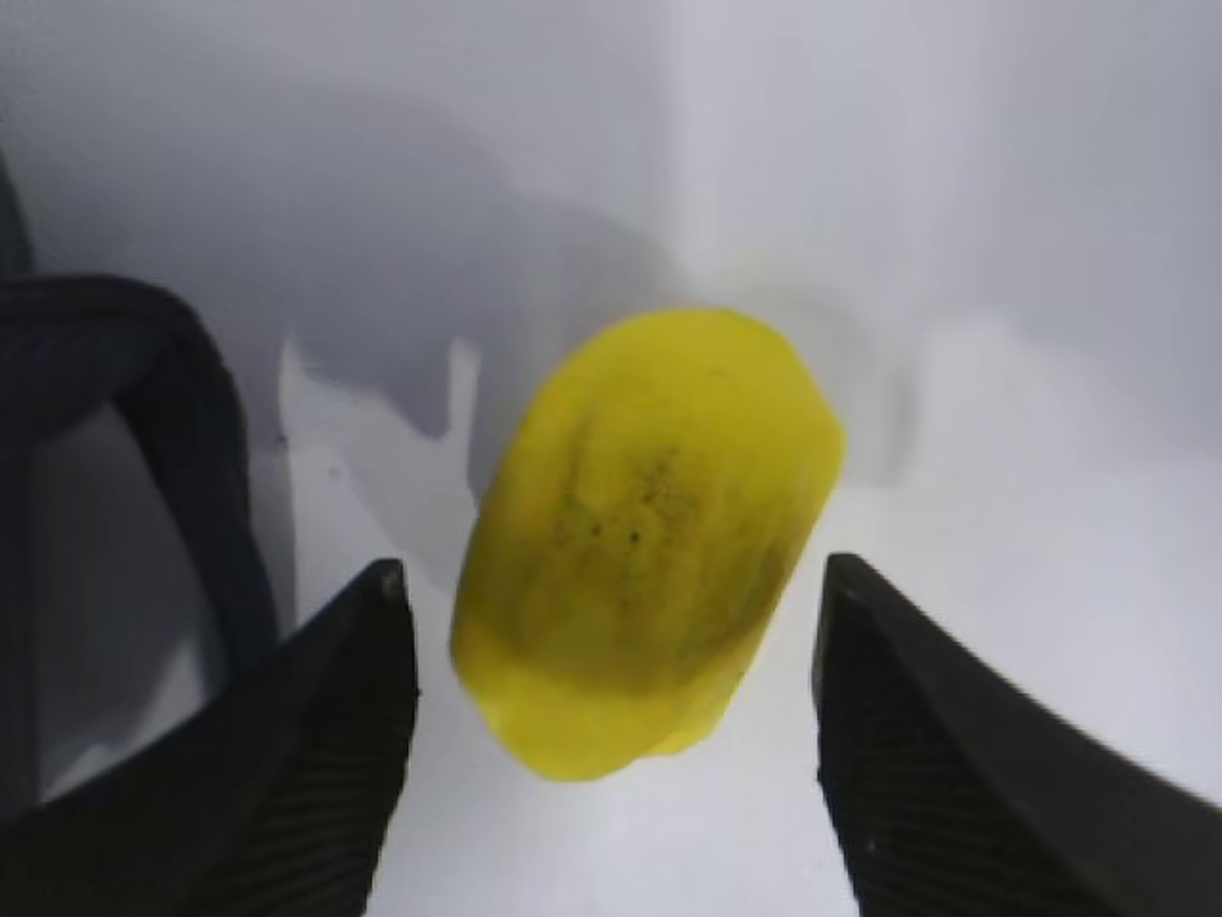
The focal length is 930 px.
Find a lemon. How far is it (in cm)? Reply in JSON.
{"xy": [652, 547], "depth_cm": 11.1}
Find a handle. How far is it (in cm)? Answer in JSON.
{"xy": [184, 402], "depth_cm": 15.9}
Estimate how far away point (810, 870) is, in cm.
16.1
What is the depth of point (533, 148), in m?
0.16
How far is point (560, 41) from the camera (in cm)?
16.1
